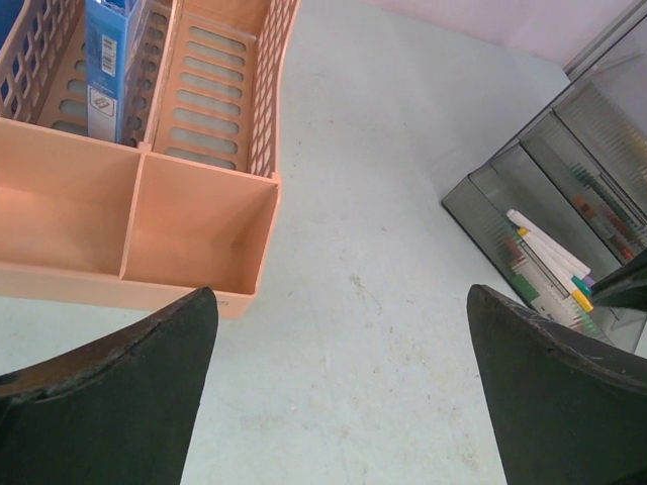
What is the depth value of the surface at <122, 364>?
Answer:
8.9 centimetres.
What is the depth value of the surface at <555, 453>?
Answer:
8.5 centimetres.
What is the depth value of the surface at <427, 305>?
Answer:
40.0 centimetres.
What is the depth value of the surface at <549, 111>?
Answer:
46.0 centimetres.
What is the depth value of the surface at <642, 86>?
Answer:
42.1 centimetres.
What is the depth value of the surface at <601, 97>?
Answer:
42.0 centimetres.
